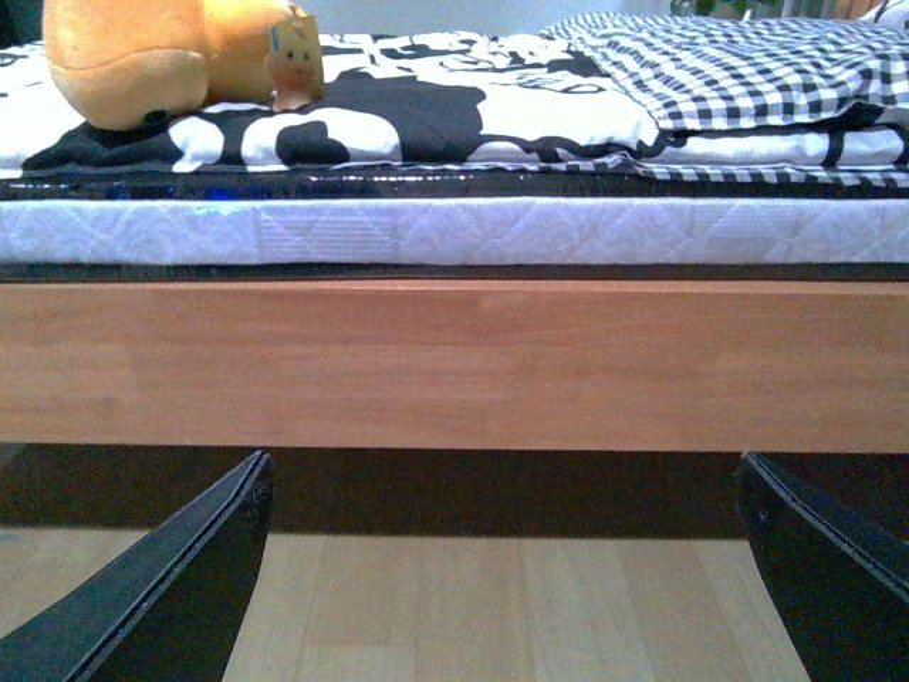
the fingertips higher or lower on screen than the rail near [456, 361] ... lower
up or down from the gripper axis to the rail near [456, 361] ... down
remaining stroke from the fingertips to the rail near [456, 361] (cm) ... 33.4
